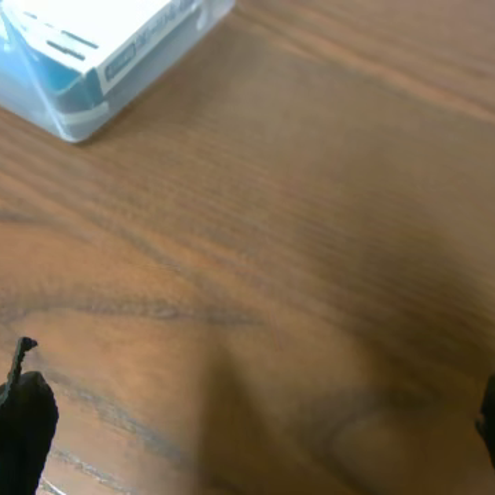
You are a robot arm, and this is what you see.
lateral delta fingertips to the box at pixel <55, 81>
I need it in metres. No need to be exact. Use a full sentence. The lateral shift required before the jaws line up with the box at pixel <55, 81> is 0.11 m to the left.
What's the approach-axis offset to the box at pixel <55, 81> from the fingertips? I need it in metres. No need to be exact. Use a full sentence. The remaining forward travel before the fingers are even with the box at pixel <55, 81> is 0.17 m.
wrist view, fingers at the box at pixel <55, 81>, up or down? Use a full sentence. Per the wrist feed, pointing the jaws at the box at pixel <55, 81> needs a move up.
